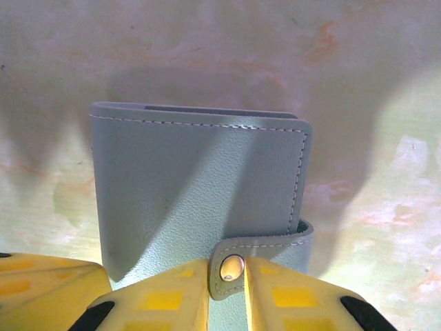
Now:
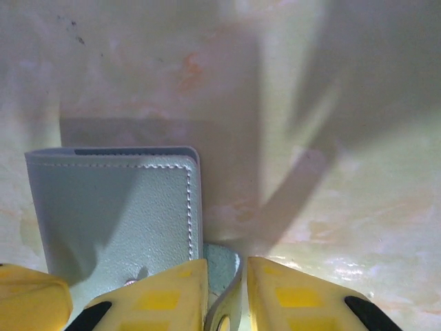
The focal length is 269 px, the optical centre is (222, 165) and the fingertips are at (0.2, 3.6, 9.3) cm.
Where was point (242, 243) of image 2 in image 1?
[330, 222]
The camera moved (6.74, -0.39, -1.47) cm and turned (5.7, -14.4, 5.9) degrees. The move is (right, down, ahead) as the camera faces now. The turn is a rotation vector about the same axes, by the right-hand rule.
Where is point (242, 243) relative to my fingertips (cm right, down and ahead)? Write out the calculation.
In image 1: (330, 222)
Lens distortion: small
Corrected for the turn = (330, 222) rotated by (-5.7, 14.4, -5.9) degrees = (432, 245)
Shift in x = 432 − 242 = 190 px
Pixels from centre = 432 − 222 = 210 px
Depth = (focal length × move right − pixels from centre × move ahead) ÷ shift = (269 × 6.74 − 210 × (-1.47)) ÷ 190 = (1813.06 − (-308.7)) ÷ 190 = 2121.76 ÷ 190 = 11.2 cm
Right of the camera = (x − centre x) × depth ÷ focal length = (242 − 222) × 11.2 ÷ 269 = 0.8 cm
Down from the camera = (y − centre y) × depth ÷ focal length = (243 − 165) × 11.2 ÷ 269 = 3.2 cm
Offset = (right, down, depth) − fingertips = (0.8, 3.2, 11.2) − (0.2, 3.6, 9.3) = (0.6, -0.4, 1.9) cm
Between the fingers? no
